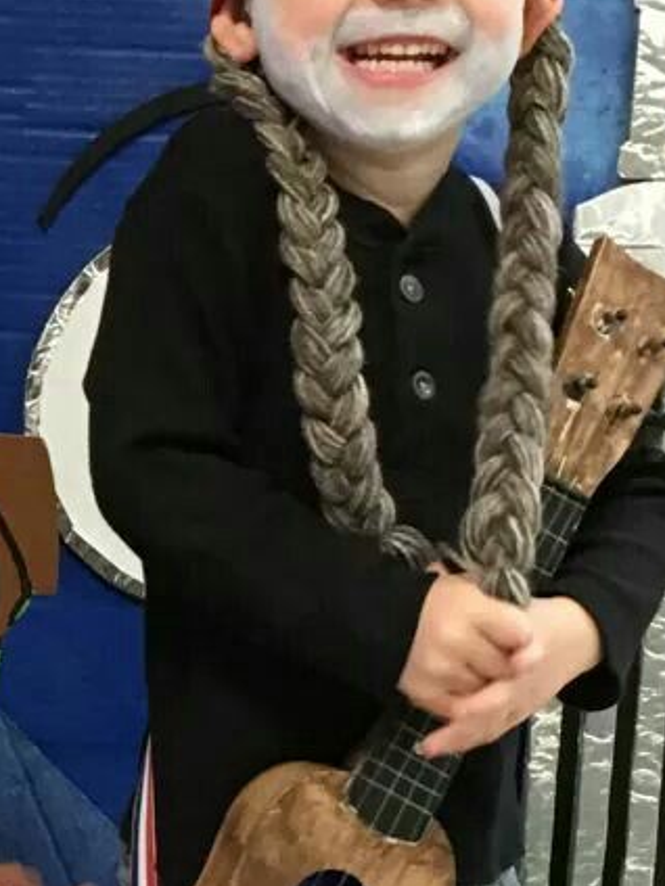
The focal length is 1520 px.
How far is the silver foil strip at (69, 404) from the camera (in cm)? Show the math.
Edge pixels: (99, 252), (139, 601)
Actual size: about 31.3 cm
Size in pixels = sqrt((139 - 99)^2 + (601 - 252)^2) = 351 px
Depth = focal length * actual size / size in pixels = 1520 * 31.3 / 351 = 135.5 cm
